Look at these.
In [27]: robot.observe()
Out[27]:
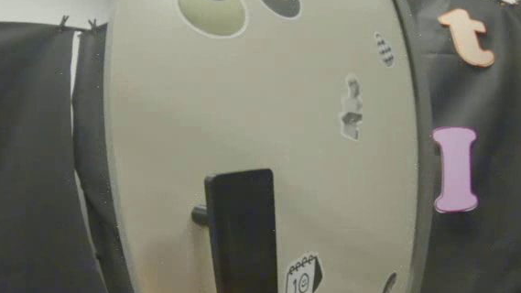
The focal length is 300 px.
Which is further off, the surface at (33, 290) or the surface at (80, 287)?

The surface at (80, 287)

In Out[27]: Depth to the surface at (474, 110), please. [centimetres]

Approx. 78.9 cm

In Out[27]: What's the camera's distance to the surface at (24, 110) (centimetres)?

Approx. 93.5 cm

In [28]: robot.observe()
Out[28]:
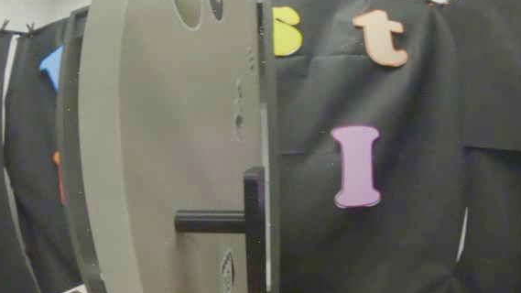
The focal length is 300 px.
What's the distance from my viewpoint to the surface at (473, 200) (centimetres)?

Approx. 86.6 cm

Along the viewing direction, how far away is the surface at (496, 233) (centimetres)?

Approx. 71.7 cm

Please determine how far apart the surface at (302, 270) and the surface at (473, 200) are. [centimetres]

Approx. 69.5 cm

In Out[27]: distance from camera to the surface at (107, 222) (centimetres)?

Approx. 102.0 cm

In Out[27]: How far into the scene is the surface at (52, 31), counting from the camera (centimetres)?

Approx. 104.2 cm

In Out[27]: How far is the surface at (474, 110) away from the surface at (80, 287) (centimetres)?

Approx. 162.1 cm

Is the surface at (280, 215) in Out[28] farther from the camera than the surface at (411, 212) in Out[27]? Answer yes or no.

Yes

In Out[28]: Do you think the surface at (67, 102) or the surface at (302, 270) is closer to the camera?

The surface at (67, 102)

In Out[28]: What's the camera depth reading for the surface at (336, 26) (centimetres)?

Approx. 98.9 cm

